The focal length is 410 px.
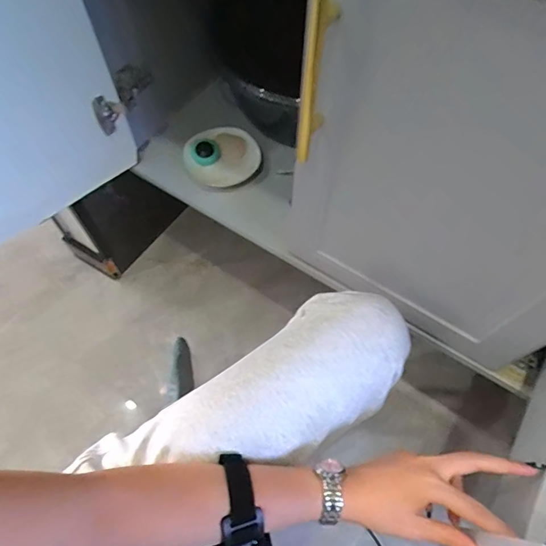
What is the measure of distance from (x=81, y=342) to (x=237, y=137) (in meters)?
0.52

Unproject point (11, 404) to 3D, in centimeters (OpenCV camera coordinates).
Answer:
(-50.1, 25.2, 78.9)

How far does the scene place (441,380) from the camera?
0.81 metres

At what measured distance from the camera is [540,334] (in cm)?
42.1

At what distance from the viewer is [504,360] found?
1.567 ft

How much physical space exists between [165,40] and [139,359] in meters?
0.57

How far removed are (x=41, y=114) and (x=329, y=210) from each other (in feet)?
0.96

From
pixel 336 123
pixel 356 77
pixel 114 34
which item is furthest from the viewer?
pixel 114 34

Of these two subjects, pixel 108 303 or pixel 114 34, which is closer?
pixel 114 34

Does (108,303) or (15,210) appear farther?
(108,303)

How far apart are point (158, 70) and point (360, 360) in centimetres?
49.7

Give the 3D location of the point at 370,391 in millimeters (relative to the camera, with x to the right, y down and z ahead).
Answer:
(99, 119, 416)

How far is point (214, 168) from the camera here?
0.66 m

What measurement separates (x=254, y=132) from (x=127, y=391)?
1.779 feet

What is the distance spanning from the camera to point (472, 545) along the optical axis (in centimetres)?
34.1

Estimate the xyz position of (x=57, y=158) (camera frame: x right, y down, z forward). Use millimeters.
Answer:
(-257, -136, 491)

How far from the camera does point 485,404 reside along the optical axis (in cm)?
87.6

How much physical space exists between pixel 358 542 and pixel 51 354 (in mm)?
663

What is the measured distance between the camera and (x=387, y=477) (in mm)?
366

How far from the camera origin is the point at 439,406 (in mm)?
776

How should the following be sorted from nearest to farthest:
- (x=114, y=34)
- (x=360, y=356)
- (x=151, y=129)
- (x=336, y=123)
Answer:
(x=336, y=123) < (x=360, y=356) < (x=114, y=34) < (x=151, y=129)

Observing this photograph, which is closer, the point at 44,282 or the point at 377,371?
the point at 377,371

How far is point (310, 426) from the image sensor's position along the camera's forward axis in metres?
0.40
